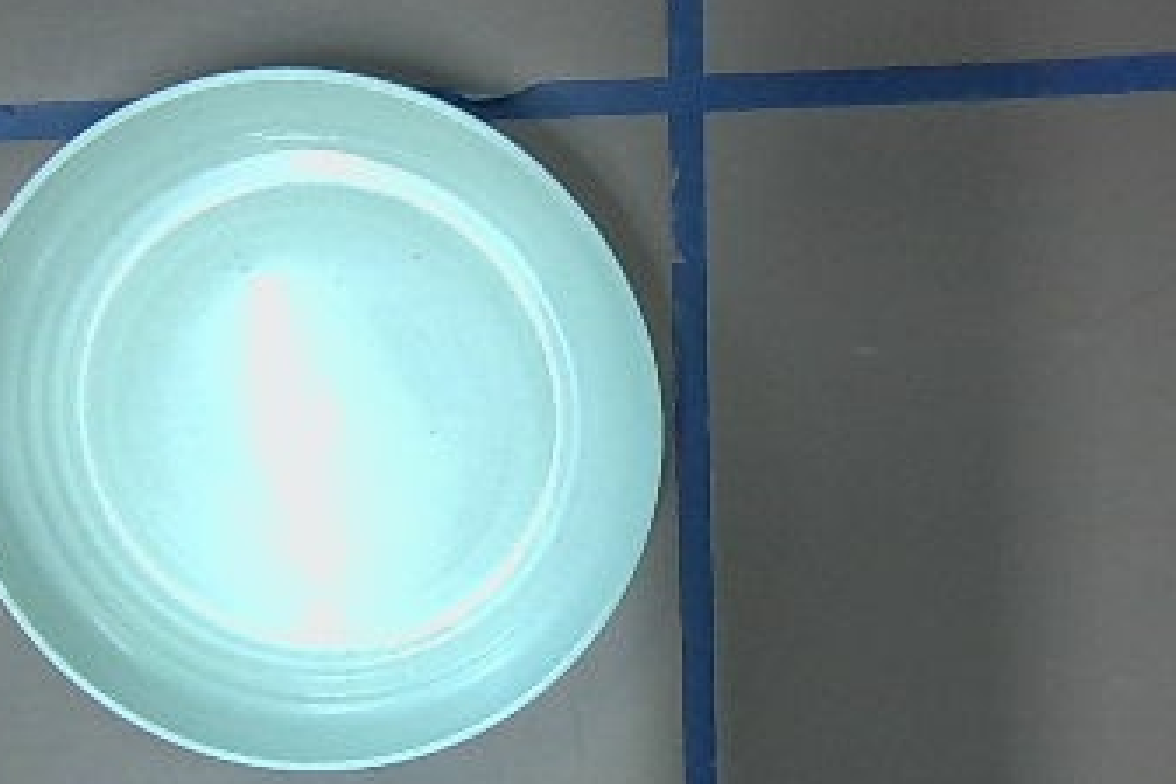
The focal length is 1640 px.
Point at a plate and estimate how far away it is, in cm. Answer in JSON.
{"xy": [302, 400], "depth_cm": 46.6}
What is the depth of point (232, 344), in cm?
46.2
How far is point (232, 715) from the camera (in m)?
0.480
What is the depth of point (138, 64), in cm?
44.9
